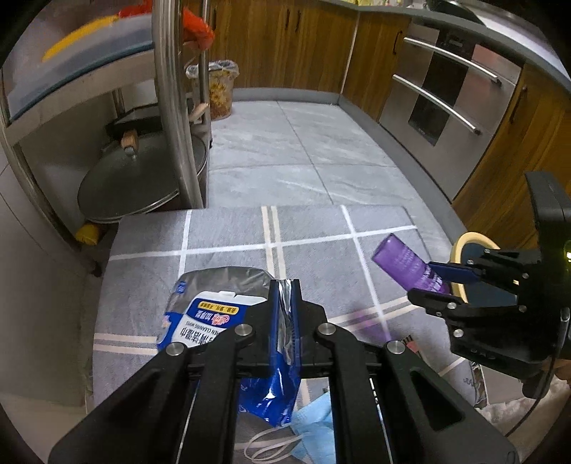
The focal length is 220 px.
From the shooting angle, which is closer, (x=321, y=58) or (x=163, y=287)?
(x=163, y=287)

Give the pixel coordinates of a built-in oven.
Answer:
(449, 93)

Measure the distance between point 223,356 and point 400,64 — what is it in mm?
1166

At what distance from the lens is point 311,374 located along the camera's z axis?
0.065 metres

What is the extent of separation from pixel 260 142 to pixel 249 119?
25.2 cm

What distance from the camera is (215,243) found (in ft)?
0.938

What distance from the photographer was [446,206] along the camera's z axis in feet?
2.163

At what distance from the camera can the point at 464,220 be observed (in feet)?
1.889

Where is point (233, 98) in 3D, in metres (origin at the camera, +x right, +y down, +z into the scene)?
(-0.309, -0.846, 1.160)

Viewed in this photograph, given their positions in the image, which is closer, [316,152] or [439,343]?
[439,343]

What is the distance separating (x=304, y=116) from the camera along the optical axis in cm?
111.4

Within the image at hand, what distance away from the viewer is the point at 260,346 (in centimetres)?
7.2

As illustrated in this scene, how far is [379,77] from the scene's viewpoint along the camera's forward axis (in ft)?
2.769

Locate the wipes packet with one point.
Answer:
(211, 317)

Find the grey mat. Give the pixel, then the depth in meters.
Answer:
(228, 235), 0.296 meters

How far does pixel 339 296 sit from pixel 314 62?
4.542 feet

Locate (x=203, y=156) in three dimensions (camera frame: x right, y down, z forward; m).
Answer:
(-0.168, -0.164, 0.421)

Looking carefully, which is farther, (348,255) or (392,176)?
(392,176)

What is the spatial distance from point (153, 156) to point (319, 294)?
42.9 centimetres

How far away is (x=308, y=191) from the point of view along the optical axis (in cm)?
71.8
